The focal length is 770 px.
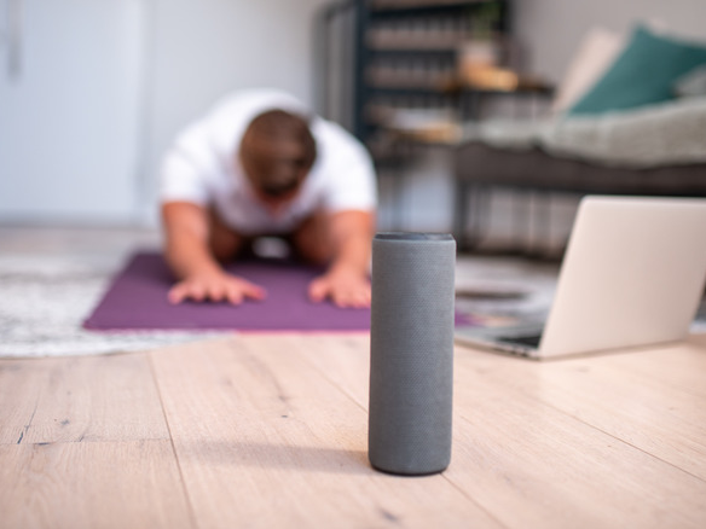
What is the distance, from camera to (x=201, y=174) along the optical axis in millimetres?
1998

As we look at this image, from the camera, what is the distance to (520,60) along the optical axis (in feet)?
14.6

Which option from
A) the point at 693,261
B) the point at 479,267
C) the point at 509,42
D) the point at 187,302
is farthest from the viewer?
the point at 509,42

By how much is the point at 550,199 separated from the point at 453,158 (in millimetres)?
1162

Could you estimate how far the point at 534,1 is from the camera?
4.45m

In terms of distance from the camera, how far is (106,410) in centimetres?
82

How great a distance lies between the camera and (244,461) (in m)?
0.66

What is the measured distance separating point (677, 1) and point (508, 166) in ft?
4.09

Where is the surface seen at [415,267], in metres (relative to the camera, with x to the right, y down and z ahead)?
(0.05, 0.00, 0.60)

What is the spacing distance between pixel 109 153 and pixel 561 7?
2880mm

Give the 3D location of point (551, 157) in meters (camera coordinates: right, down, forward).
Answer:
(0.60, -0.32, 2.30)

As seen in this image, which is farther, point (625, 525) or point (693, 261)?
point (693, 261)

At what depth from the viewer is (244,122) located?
2.07 meters

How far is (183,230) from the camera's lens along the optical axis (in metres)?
1.84

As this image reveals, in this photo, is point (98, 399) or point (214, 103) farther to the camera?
point (214, 103)

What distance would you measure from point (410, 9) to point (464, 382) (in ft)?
13.4

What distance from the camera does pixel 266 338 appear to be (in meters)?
1.27

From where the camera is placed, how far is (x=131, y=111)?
16.3ft

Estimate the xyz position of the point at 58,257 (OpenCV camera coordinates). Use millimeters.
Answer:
(-954, -22, 2536)

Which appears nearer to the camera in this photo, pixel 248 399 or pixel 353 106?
pixel 248 399

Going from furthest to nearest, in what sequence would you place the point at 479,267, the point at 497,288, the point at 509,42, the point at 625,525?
the point at 509,42, the point at 479,267, the point at 497,288, the point at 625,525

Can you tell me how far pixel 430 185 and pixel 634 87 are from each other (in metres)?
2.67

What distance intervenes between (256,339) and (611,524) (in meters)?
0.79
